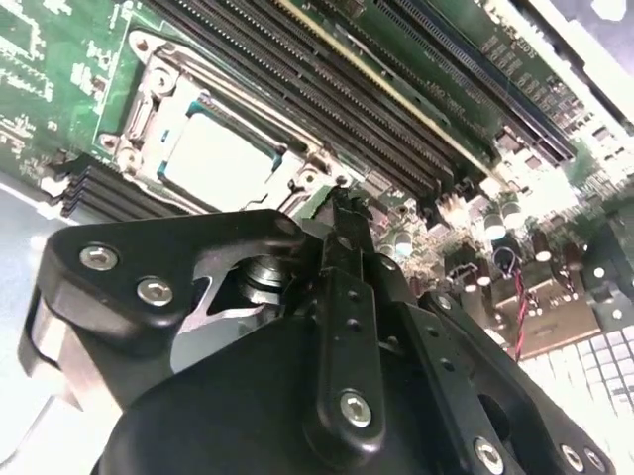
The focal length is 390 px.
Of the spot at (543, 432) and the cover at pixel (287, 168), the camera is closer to the spot at (543, 432).
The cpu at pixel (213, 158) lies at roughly 16.8 centimetres from the camera.
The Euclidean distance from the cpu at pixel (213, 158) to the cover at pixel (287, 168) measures 3.2 centimetres.
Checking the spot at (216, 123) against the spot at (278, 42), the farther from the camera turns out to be the spot at (216, 123).
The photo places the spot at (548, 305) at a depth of 18.6 centimetres.
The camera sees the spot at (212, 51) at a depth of 14.2 centimetres.
